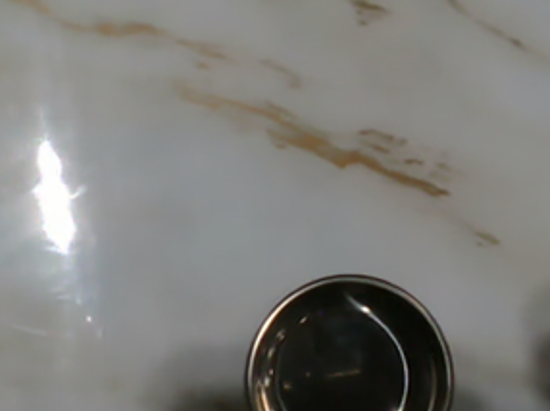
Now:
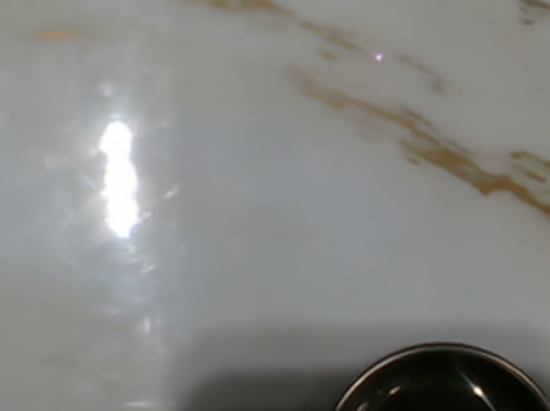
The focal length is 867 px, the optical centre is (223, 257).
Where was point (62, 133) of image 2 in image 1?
out of view
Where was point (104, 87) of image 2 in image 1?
[14, 110]
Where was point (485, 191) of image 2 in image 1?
[341, 165]
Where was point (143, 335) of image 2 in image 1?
[67, 316]
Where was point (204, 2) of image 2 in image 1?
[91, 30]
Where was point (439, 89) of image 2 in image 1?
[297, 85]
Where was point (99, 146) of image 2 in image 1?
[13, 160]
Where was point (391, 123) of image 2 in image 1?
[259, 117]
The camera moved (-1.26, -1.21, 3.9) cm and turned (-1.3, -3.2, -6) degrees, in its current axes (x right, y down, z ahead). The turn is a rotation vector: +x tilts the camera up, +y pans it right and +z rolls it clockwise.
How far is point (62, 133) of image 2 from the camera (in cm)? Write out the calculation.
Match in image 1: out of view, so can't triangulate
Depth ≈ 21.4 cm
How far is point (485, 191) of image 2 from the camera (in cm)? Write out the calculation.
Match in image 1: (341, 165)
Lens distortion: small
Without the rotation = (341, 165) rotated by (1.3, 3.2, 6) degrees = (401, 160)
Disparity in x = 401 - 485 = -84 px
Pixels from centre = 401 - 223 = 178 px
Depth = (focal length * move right - pixels from centre * move ahead) / disparity = (867 * (-1.26) - 178 * 3.9) / (-84) = (-1092.42 - 694.2) / (-84) = -1786.62 / (-84) = 21.3 cm
